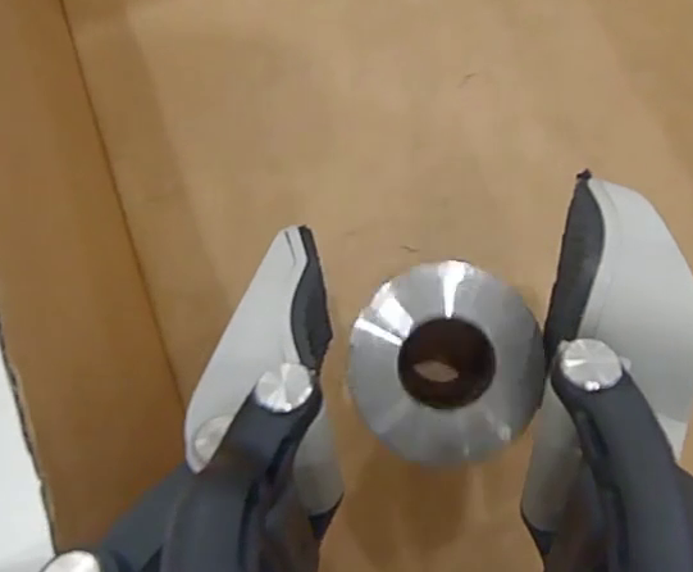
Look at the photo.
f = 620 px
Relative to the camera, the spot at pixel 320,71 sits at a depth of 18.6 cm.
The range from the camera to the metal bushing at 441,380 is 11.2 cm.
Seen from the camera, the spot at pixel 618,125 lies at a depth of 16.8 cm.
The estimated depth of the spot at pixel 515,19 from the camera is 17.9 cm.
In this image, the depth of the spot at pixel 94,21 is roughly 20.0 cm.
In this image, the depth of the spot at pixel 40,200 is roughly 14.5 cm.
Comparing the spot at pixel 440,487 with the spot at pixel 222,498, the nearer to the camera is the spot at pixel 222,498.
